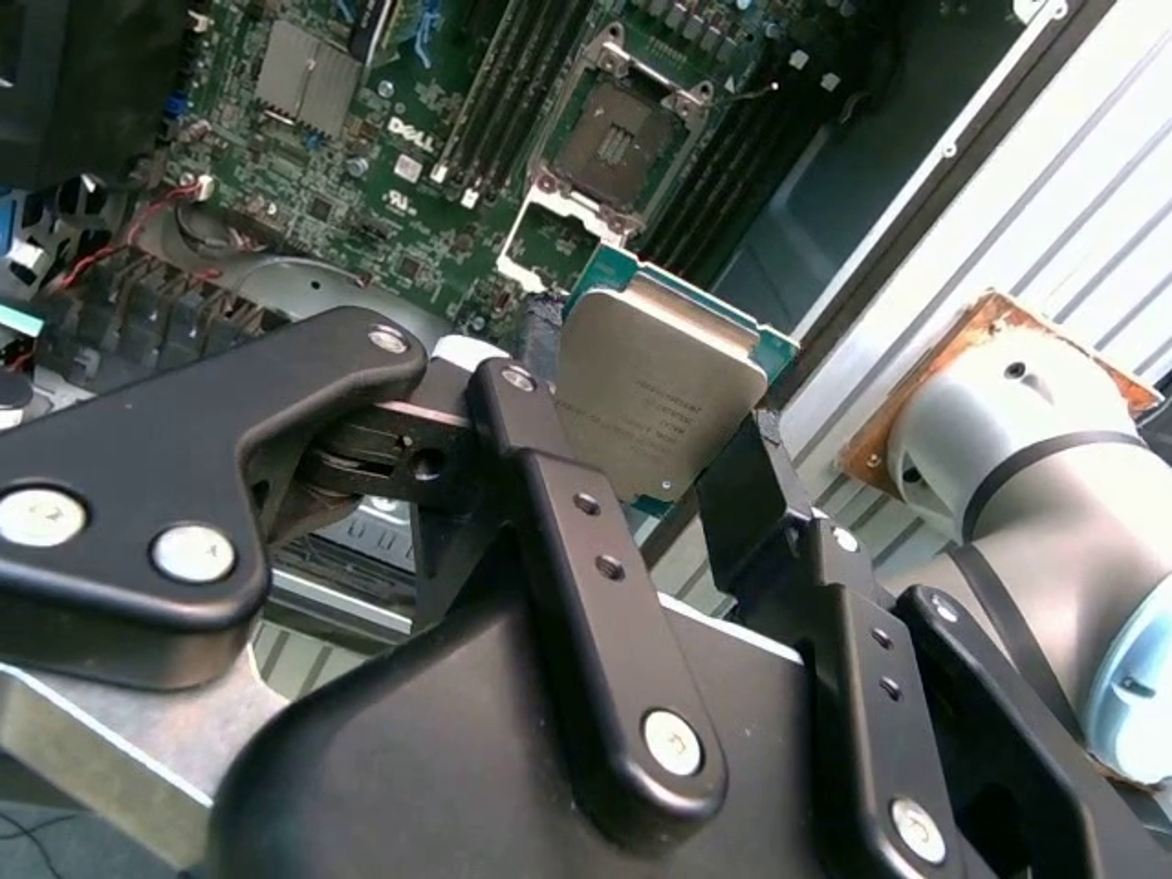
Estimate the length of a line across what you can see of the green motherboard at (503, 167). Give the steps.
Actual size ≈ 30.4 cm
Opposite edges: (163, 167), (705, 167)
Size in pixels = 705 - 163 = 542 px
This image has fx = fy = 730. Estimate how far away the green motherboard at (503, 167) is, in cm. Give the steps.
Depth = focal length · actual size / size in pixels = 730 · 30.4 / 542 = 40.9 cm
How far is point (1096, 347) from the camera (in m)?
0.488
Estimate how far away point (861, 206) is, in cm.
31.5
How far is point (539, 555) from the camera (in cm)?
7.7
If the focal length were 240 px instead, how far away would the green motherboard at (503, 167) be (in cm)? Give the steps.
Depth = focal length · actual size / size in pixels = 240 · 30.4 / 542 = 13.5 cm
